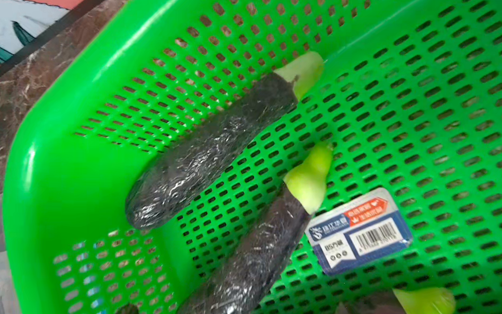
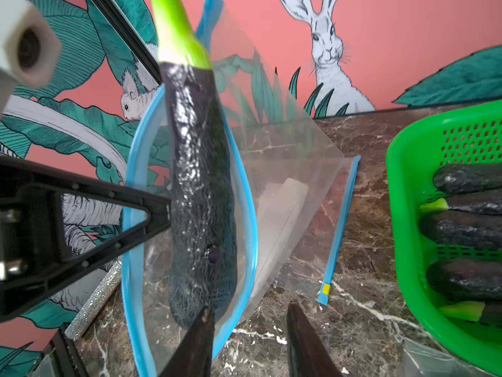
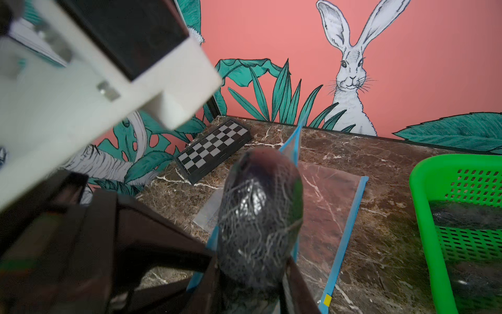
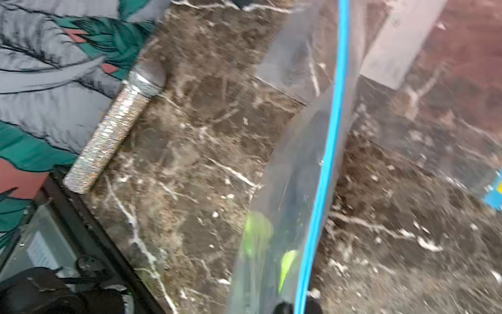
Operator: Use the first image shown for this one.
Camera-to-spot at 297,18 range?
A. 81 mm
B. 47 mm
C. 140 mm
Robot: C
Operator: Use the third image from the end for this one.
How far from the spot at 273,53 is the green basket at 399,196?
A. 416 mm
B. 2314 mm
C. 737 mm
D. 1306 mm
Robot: A
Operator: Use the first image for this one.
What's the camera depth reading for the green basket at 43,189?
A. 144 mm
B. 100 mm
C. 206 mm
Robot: A
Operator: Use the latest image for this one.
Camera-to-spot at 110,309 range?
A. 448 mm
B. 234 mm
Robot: A
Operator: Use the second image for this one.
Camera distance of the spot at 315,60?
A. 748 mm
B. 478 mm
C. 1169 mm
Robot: B
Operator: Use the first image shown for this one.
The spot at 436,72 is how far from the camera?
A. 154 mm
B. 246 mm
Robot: A
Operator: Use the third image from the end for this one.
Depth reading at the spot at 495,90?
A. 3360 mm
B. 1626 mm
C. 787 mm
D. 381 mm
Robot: D
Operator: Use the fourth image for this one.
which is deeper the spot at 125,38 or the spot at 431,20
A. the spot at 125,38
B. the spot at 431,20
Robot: A
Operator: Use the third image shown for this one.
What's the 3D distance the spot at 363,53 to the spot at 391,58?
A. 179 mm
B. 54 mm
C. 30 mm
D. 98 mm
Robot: B
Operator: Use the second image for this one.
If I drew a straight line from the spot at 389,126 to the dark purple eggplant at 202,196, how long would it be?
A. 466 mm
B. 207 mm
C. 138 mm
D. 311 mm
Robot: A
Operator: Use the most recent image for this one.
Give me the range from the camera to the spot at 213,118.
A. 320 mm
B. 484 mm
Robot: B
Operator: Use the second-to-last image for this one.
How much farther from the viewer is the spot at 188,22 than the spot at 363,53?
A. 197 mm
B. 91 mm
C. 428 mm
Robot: A
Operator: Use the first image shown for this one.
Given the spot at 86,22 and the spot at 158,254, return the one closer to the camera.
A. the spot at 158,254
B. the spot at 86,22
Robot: A
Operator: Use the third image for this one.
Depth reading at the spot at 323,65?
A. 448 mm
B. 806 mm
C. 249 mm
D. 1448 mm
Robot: A
